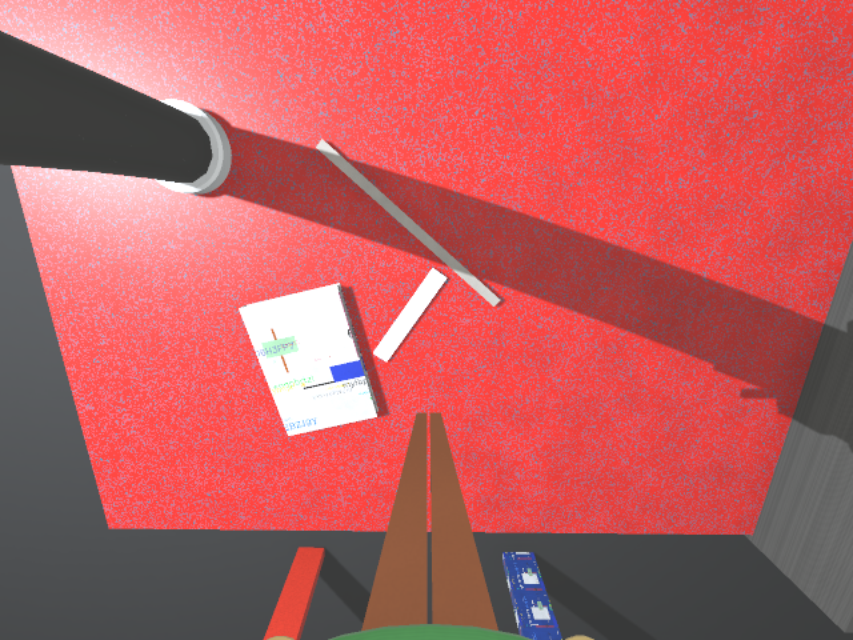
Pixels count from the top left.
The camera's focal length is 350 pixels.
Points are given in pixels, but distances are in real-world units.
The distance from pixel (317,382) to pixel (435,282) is 0.19 metres.
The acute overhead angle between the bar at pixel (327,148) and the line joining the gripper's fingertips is 42 degrees.
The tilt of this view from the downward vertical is 16 degrees.
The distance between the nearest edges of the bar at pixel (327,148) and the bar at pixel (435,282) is 0.01 metres.
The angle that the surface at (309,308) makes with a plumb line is 90 degrees.
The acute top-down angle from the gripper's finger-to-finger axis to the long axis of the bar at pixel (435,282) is 55 degrees.
